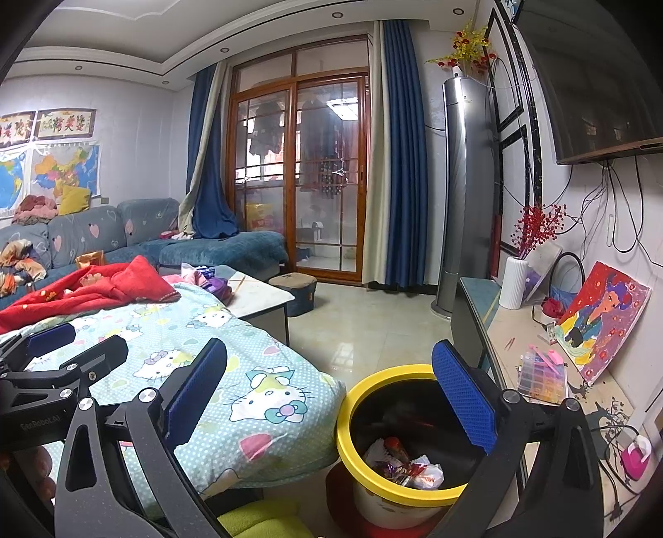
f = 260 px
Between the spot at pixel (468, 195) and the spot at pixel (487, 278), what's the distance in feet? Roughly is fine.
2 feet
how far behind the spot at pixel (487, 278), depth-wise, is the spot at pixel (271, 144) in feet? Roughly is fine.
3 feet
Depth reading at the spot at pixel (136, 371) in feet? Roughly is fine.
1 foot
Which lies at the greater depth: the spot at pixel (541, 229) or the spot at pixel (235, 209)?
The spot at pixel (235, 209)
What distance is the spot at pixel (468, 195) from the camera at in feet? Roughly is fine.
5 feet
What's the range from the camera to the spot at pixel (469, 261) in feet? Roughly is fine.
5 feet
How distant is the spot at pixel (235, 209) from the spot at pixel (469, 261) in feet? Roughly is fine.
8 feet
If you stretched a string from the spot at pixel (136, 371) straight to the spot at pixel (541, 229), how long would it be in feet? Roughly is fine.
4 feet
